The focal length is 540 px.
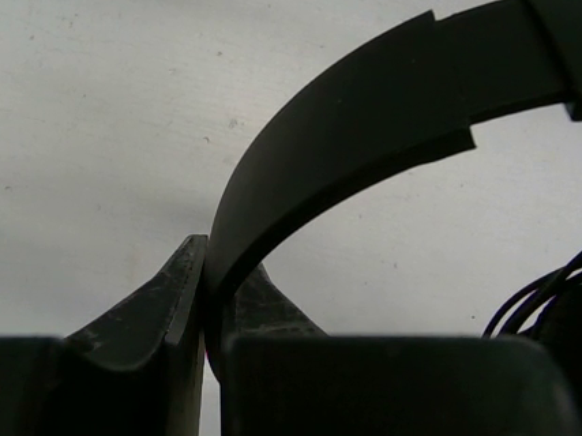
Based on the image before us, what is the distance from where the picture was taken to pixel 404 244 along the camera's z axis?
372mm

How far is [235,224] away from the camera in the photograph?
92 millimetres

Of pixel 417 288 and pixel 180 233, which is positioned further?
pixel 417 288

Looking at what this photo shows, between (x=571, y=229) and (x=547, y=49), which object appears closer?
(x=547, y=49)

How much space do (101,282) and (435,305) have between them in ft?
0.73

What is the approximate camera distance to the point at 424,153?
67 millimetres

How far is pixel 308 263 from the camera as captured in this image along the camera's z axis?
35.7cm

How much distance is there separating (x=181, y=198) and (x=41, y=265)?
0.313 feet

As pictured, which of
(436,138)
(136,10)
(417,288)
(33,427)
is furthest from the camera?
(417,288)

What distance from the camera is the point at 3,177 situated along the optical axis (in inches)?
12.12

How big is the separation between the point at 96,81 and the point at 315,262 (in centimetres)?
18.2

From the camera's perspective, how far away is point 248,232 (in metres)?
0.09

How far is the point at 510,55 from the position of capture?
68 millimetres

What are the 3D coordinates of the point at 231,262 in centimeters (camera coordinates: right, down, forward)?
(-1.0, 0.7, 9.0)

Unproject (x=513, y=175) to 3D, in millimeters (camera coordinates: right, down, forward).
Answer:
(155, -31, 389)

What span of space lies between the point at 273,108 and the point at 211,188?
0.07 meters

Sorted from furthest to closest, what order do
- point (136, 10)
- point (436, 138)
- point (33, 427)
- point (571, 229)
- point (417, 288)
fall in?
point (571, 229) > point (417, 288) > point (136, 10) > point (436, 138) > point (33, 427)

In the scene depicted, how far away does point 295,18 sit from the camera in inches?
13.58

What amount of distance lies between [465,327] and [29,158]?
310 millimetres

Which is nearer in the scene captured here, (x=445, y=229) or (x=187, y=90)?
(x=187, y=90)

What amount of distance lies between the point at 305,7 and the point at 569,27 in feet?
0.99

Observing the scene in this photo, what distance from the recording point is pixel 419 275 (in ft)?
1.23

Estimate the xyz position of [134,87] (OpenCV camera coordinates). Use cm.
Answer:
(-9.8, -8.1, 32.3)
